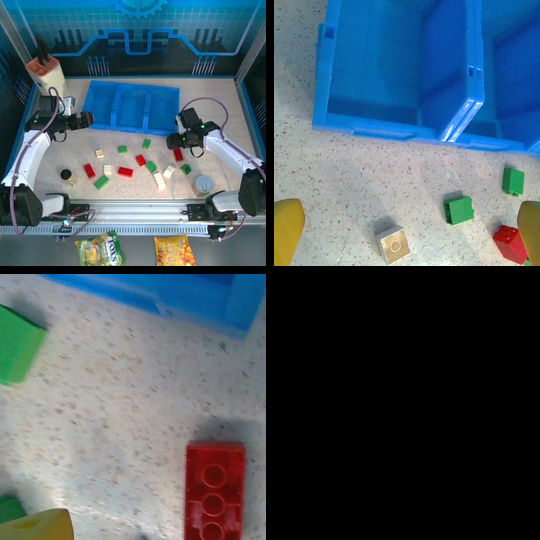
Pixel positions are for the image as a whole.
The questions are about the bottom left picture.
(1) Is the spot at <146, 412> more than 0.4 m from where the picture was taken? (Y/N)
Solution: N
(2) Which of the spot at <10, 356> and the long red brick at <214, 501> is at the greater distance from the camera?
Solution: spot at <10, 356>
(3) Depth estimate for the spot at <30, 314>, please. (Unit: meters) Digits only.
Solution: 0.206
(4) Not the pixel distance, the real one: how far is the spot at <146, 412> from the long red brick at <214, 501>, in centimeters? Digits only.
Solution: 6.6
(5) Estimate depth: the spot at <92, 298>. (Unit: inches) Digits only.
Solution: 7.6
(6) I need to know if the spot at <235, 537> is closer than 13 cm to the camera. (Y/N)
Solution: N
